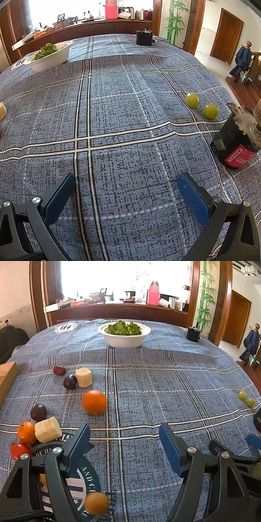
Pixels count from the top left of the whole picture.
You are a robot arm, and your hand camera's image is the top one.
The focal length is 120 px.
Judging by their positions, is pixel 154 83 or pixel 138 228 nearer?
pixel 138 228

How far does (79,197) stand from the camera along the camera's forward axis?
9.6 centimetres

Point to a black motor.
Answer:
(235, 144)

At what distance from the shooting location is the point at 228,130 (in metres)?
0.104

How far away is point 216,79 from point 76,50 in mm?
434

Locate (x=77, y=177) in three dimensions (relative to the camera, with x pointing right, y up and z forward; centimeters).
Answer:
(-5.3, -4.6, 10.8)

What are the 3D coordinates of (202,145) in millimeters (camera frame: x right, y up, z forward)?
(88, -17, 132)

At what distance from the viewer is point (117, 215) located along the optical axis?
90 mm

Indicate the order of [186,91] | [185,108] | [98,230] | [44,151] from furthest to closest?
[186,91] → [185,108] → [44,151] → [98,230]

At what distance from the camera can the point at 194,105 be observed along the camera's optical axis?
16.3 centimetres

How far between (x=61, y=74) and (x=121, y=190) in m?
0.271

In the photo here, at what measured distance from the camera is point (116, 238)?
76 millimetres

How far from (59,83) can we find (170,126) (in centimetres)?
22.4

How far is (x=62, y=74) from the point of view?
0.231 meters

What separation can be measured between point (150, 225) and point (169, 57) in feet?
1.130

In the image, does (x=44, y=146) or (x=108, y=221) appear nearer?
(x=108, y=221)

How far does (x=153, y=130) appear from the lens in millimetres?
143

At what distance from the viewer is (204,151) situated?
0.128 meters
